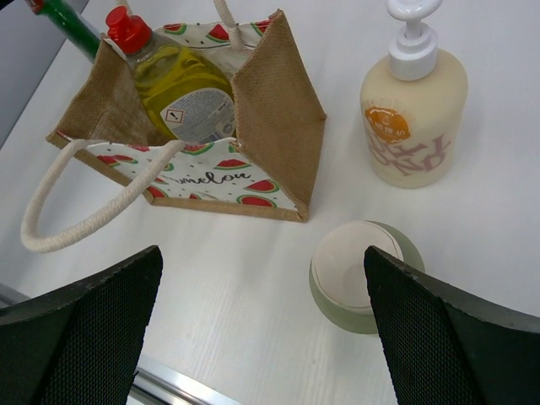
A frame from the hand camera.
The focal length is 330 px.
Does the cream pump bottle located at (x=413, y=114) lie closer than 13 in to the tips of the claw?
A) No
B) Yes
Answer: B
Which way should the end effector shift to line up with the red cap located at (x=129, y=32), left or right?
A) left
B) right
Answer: A
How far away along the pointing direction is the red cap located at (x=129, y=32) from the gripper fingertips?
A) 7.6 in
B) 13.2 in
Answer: A
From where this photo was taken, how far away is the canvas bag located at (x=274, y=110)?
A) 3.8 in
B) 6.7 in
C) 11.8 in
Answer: C
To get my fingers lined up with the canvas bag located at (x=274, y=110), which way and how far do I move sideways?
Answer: 0.3 in to the right
